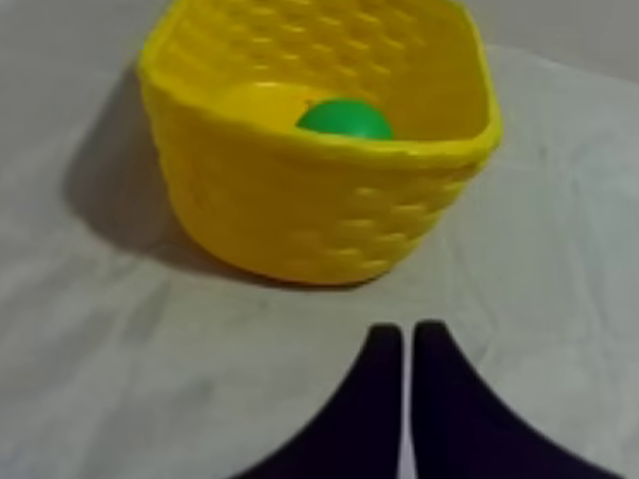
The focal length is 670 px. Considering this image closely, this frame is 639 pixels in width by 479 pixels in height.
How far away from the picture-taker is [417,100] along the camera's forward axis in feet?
1.535

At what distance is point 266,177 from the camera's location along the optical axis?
0.307m

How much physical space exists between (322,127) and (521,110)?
26.1 cm

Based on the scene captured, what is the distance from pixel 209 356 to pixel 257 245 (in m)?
0.063

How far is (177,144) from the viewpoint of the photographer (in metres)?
0.316

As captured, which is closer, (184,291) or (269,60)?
(184,291)

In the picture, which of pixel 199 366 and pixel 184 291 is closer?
pixel 199 366

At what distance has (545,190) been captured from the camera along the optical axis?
49.1 centimetres

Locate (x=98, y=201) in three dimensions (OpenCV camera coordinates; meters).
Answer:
(-0.137, -0.023, 0.395)

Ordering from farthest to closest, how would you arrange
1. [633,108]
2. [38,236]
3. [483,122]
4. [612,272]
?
[633,108] > [612,272] > [38,236] > [483,122]

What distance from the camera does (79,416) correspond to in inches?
11.43

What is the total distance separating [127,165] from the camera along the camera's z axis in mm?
422

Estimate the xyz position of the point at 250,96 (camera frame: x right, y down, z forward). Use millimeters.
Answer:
(-54, -109, 501)

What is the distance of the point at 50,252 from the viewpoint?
358 millimetres

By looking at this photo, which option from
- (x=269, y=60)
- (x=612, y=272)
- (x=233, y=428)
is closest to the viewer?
(x=233, y=428)

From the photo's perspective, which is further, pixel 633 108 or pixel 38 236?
pixel 633 108

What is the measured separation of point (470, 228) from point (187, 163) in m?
0.209

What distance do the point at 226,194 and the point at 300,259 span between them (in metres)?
0.055

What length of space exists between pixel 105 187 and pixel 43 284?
8.7 centimetres

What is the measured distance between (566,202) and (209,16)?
30.1 cm

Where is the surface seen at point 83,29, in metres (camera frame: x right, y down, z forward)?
(-0.211, -0.181, 0.536)

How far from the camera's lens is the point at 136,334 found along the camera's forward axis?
0.331m

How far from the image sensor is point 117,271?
1.175ft
